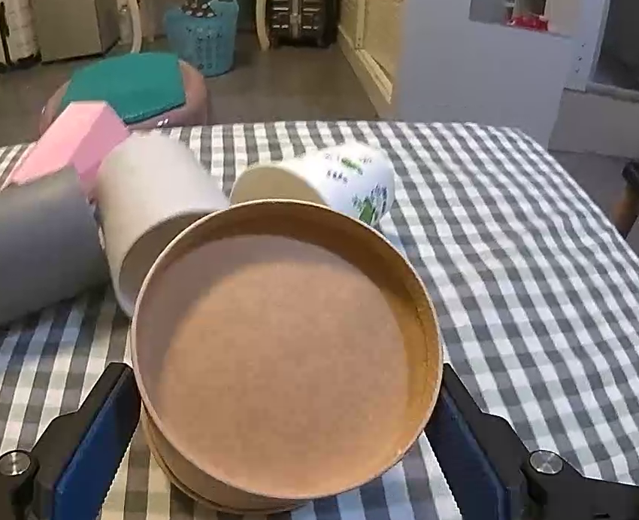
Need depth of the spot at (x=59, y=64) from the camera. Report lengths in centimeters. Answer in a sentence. From the look of it, the spot at (x=59, y=64) is 221.4 cm from the camera.
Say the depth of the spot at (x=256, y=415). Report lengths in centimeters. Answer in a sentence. The z-distance from the camera to the spot at (x=256, y=415) is 9.9 cm.
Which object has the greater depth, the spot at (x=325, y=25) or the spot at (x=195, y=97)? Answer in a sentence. Of the pair the spot at (x=325, y=25) and the spot at (x=195, y=97), the one farther out is the spot at (x=325, y=25).
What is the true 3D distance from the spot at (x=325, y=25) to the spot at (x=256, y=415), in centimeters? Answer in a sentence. Going straight from the spot at (x=325, y=25) to the spot at (x=256, y=415) covers 249.3 cm.
